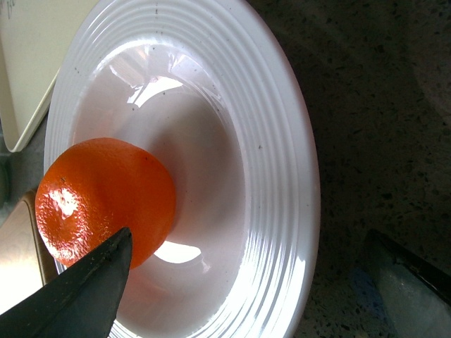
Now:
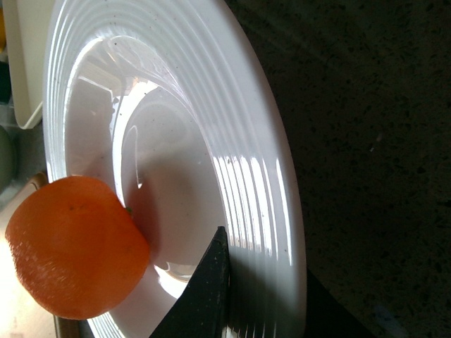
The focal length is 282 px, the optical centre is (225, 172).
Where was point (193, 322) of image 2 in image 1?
on the gripper
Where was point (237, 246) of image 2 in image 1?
moved
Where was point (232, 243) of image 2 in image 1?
moved
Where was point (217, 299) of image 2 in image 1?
on the gripper
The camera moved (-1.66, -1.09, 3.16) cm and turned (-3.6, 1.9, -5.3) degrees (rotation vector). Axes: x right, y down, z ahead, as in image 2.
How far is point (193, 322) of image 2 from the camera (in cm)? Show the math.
In image 1: it moves with the camera, so can't triangulate
Estimated depth ≈ 6.0 cm
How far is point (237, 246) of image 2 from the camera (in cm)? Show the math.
In image 1: it moved, so can't triangulate
Estimated depth ≈ 7.7 cm
